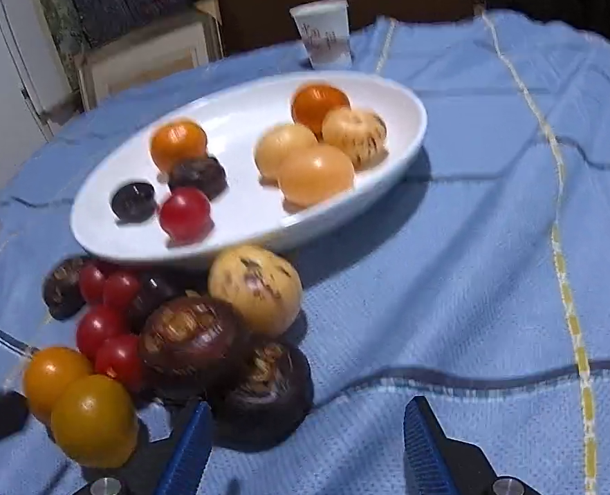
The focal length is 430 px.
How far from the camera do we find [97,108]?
703 millimetres

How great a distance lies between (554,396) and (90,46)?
6.479 ft

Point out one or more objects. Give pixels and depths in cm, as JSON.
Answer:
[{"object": "dark fruit", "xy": [263, 384], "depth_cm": 14.5}]

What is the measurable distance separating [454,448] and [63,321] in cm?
24.2

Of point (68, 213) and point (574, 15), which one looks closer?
point (68, 213)

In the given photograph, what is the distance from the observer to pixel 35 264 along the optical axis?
0.307m

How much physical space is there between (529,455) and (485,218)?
0.121 metres

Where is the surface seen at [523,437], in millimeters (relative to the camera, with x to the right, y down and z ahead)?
(76, 64, 122)

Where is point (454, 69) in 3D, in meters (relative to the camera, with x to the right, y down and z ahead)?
(0.163, -0.202, 0.424)

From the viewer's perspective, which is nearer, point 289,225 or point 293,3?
point 289,225

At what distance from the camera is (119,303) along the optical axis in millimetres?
205

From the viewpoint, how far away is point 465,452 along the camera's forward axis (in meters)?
0.085

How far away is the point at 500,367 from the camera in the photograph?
14.7 cm

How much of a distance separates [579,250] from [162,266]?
21.0 centimetres

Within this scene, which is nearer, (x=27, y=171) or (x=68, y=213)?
(x=68, y=213)

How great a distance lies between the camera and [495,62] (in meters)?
0.430

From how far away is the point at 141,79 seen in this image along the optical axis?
4.685ft

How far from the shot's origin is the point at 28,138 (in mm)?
1340
